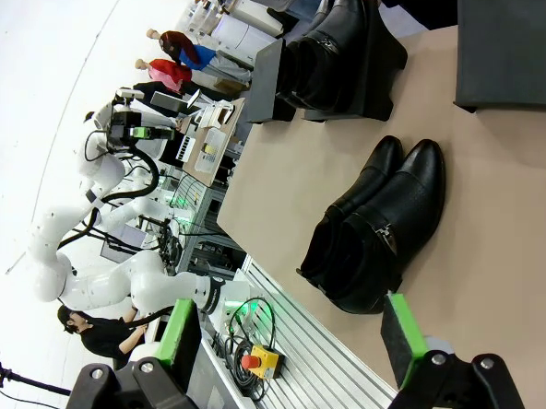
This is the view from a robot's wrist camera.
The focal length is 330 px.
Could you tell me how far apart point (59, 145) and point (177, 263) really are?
7.0 feet
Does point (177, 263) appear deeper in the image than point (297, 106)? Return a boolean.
true
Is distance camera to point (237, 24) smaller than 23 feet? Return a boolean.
true
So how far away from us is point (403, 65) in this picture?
1.9 feet
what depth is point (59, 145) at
10.0 feet
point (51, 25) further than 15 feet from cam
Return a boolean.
false
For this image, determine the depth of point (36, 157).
9.6 feet
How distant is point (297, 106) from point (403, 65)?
0.8 feet
